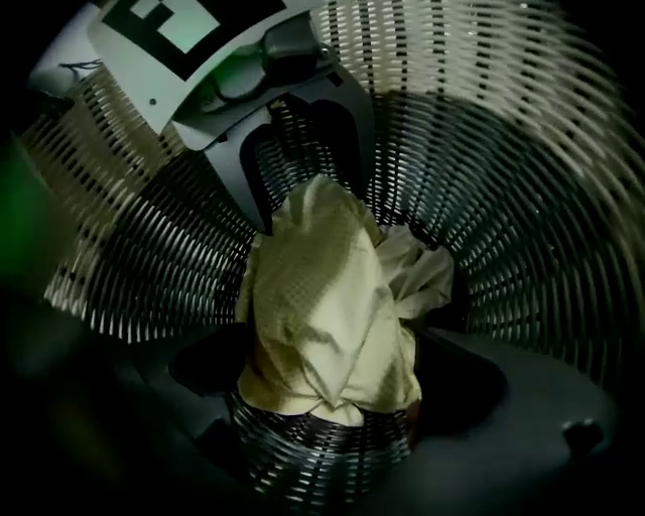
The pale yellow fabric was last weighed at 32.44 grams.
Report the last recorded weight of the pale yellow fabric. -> The pale yellow fabric last weighed 32.44 grams.
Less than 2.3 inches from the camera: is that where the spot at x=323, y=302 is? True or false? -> False.
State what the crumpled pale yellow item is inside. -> The crumpled pale yellow fabric is inside a woven basket.
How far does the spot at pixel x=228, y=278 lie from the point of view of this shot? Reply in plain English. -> The distance between the lens and the spot at pixel x=228, y=278 is 8 inches.
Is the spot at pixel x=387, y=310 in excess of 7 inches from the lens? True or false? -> False.
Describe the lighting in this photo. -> Dim, with dark edges
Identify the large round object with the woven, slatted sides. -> It is a wicker-style basket.
